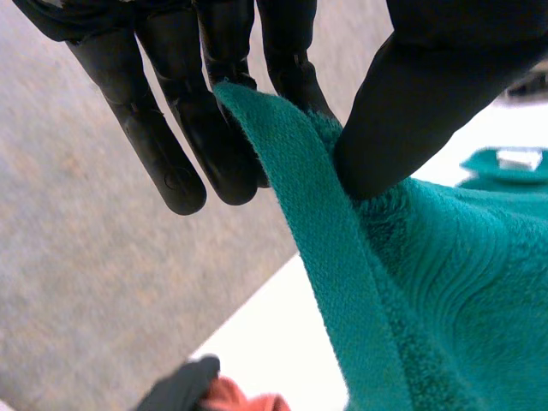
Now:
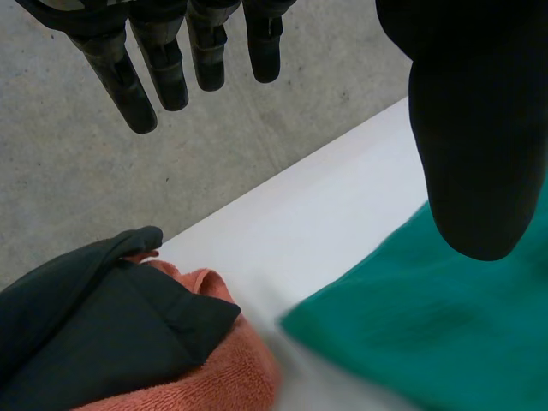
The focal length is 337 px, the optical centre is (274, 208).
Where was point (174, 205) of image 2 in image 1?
[214, 299]
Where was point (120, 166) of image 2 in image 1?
[160, 275]
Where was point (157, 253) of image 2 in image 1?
[218, 379]
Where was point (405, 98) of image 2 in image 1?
hidden
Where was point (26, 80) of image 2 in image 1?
[69, 221]
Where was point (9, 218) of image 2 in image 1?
[72, 346]
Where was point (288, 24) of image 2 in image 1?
hidden
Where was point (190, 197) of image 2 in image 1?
[228, 287]
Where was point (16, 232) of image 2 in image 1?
[80, 357]
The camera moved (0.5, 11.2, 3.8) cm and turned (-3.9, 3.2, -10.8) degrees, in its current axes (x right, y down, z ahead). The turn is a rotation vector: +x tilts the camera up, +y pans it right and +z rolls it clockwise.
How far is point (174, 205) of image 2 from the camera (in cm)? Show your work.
Match in image 1: (214, 299)
Lens distortion: small
With the camera's turn undone = (214, 299) rotated by (3.9, -3.2, 10.8) degrees = (182, 261)
Disparity in y = 261 - 205 = 56 px
Pixels from centre = 261 - 208 = 53 px
Depth = (focal length * move down - pixels from centre * move ahead) / disparity = (337 * 11.2 - 53 * 3.8) / 56 = (3774.4 - 201.4) / 56 = 3573 / 56 = 63.8 cm
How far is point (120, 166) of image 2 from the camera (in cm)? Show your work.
Match in image 1: (160, 275)
Lens distortion: small
With the camera's turn undone = (160, 275) rotated by (3.9, -3.2, 10.8) degrees = (131, 228)
Disparity in y = 228 - 166 = 62 px
Pixels from centre = 228 - 208 = 20 px
Depth = (focal length * move down - pixels from centre * move ahead) / disparity = (337 * 11.2 - 20 * 3.8) / 62 = (3774.4 - 76) / 62 = 3698.4 / 62 = 59.7 cm
